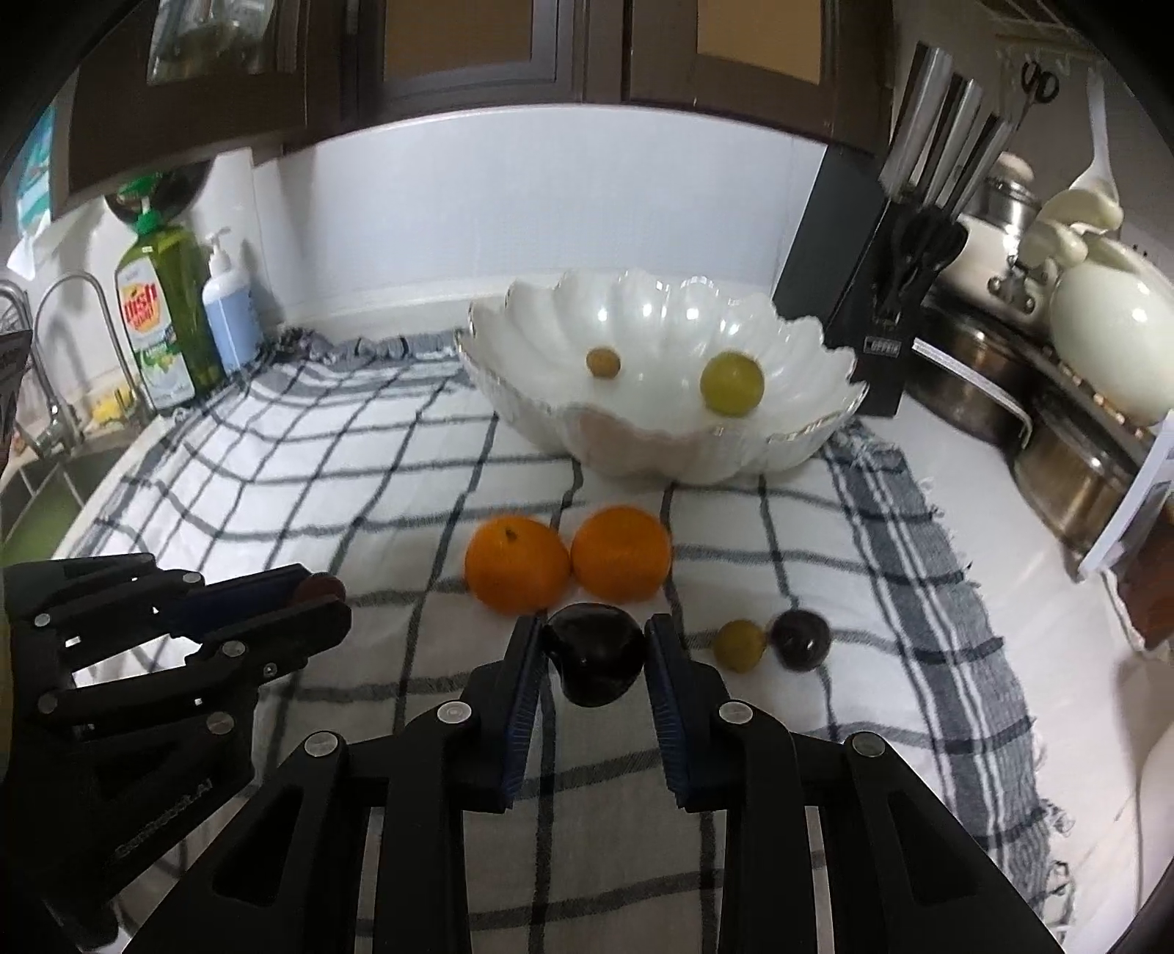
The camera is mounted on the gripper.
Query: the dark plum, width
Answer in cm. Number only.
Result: 2.6
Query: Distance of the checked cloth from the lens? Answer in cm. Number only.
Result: 28.0
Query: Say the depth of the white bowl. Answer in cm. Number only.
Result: 21.9
